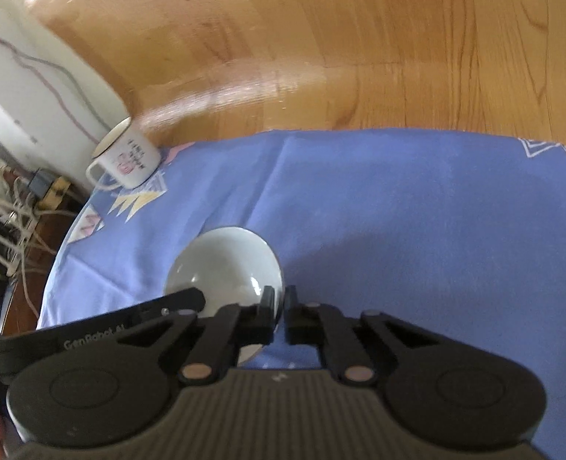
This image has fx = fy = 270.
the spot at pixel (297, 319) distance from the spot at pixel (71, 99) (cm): 73
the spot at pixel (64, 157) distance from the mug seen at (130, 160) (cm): 31
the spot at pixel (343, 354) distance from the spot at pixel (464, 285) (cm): 16
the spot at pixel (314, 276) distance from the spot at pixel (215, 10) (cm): 34
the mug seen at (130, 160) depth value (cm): 38
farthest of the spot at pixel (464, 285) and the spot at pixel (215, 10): spot at pixel (215, 10)
